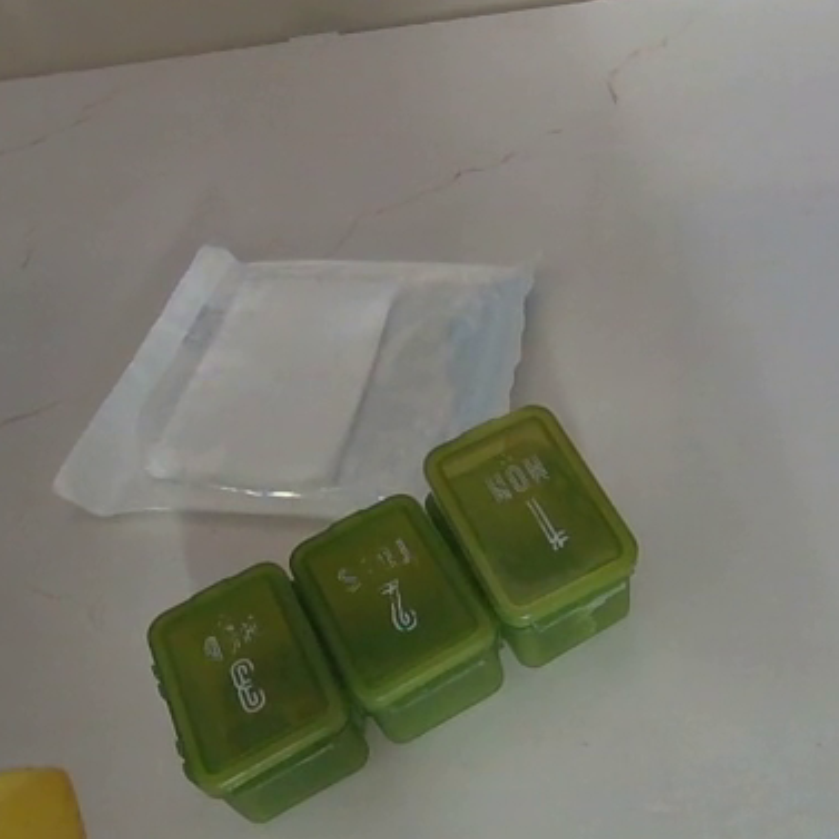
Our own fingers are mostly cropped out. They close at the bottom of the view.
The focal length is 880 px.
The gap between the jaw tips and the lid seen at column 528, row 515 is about three inches.
